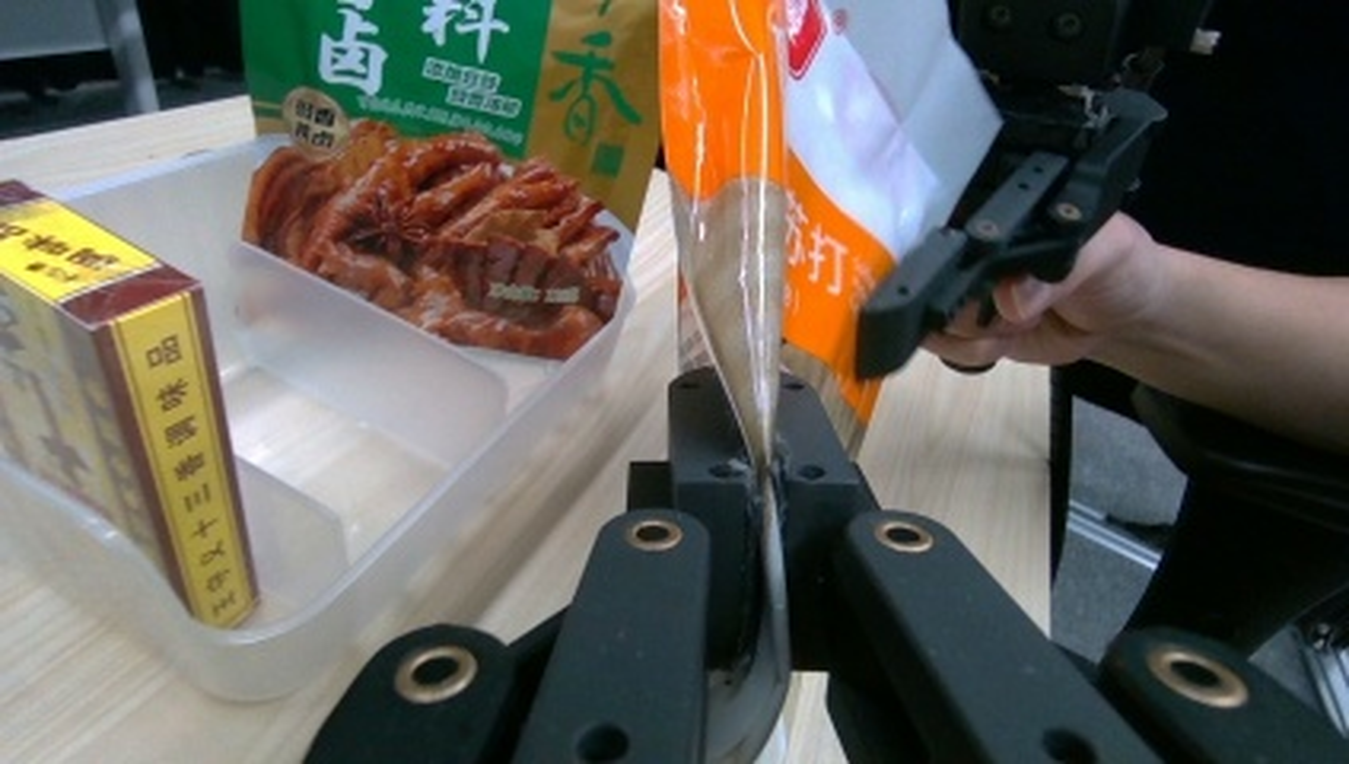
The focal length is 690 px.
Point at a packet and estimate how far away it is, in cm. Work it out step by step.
Location: (447, 192)
Endpoints: (256, 179), (647, 179)
Apparent size = 647 − 256 = 391 px
Actual size ≈ 15.3 cm
Depth = focal length × actual size / apparent size = 690 × 15.3 / 391 = 27.0 cm
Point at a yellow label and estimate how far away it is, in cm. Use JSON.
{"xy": [62, 256], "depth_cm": 14.2}
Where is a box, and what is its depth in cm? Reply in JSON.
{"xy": [116, 431], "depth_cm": 14.8}
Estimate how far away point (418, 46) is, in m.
0.24
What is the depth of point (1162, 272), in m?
0.26
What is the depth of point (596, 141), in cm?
28.1
